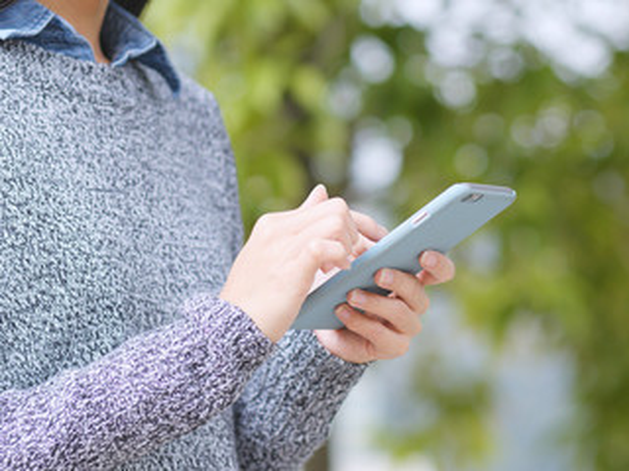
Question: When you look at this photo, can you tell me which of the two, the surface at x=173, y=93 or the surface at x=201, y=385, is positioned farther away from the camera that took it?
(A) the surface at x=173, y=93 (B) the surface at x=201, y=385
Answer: A

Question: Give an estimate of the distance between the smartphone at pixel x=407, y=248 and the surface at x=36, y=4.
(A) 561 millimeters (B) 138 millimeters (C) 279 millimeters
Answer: C

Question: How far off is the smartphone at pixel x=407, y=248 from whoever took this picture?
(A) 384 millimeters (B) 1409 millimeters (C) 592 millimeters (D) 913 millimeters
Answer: D

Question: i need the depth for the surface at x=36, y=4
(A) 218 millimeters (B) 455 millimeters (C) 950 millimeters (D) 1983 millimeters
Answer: C

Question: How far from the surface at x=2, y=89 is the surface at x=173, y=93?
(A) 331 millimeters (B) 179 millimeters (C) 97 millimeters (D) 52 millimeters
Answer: B

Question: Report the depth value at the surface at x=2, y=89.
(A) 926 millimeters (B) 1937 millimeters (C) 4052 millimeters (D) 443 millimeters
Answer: A

